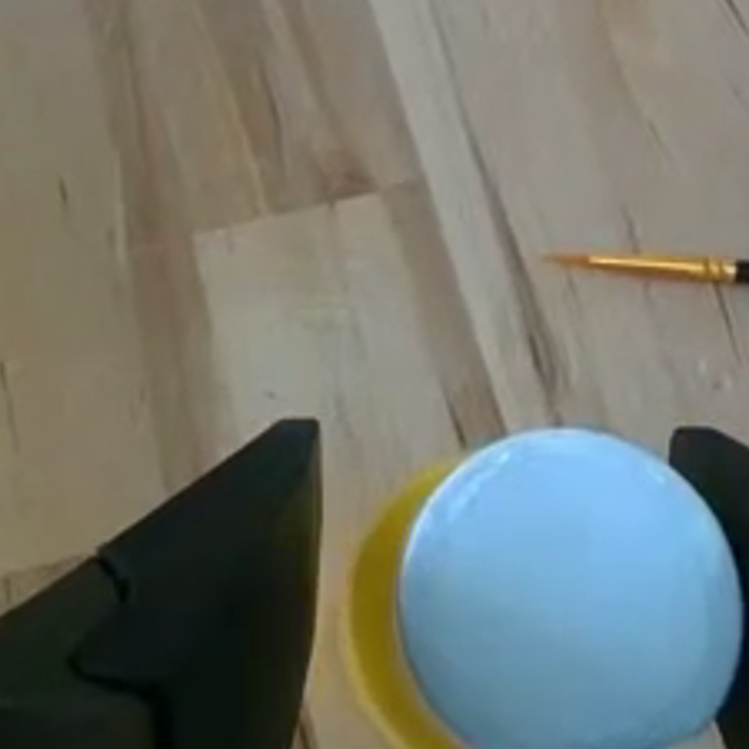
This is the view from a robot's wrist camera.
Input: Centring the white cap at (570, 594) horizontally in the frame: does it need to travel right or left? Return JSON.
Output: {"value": "left"}
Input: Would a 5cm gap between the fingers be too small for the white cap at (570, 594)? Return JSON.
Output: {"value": false}
